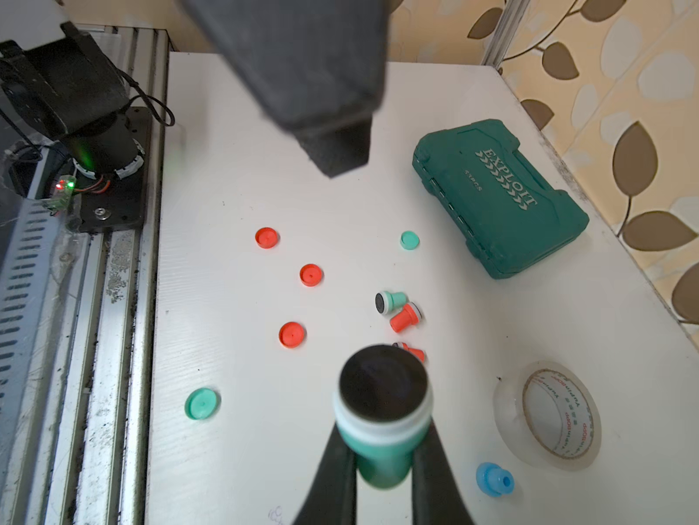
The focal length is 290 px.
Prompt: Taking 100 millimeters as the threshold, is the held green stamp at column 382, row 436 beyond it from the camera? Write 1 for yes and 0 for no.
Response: 0

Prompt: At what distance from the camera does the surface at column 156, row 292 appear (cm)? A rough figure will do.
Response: 36

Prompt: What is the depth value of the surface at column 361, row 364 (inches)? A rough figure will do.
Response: 3

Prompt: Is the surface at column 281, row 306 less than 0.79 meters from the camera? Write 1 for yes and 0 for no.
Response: 1

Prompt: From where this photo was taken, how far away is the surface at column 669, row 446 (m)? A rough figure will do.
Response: 0.32

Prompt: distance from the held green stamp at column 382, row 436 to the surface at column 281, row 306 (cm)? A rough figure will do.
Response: 30

